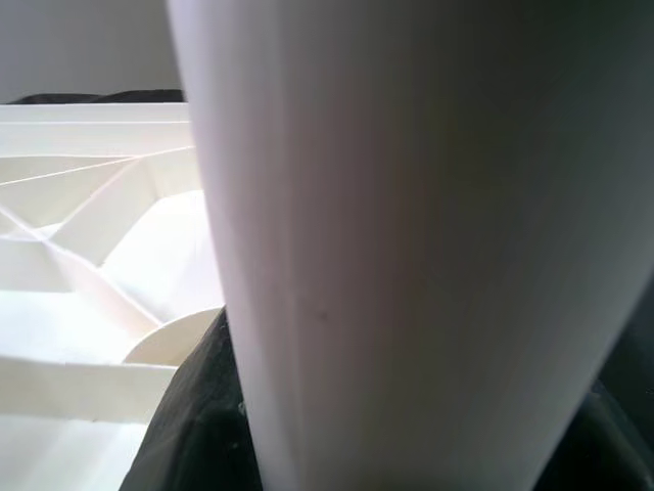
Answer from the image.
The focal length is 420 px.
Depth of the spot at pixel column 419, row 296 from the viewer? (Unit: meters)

0.05 m

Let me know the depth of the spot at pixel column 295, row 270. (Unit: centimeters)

5 cm

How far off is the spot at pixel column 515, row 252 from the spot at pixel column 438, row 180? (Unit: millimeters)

13 mm

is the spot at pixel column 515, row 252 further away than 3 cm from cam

yes

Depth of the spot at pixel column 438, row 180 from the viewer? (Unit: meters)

0.04 m

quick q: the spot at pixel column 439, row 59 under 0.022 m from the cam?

no

